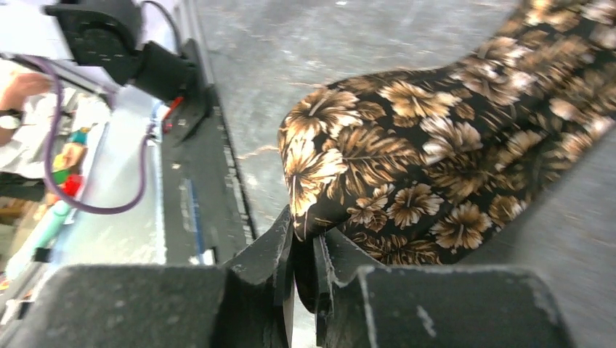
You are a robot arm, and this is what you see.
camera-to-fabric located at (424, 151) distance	101 mm
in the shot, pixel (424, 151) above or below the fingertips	Above
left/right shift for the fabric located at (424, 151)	Right: 40 mm
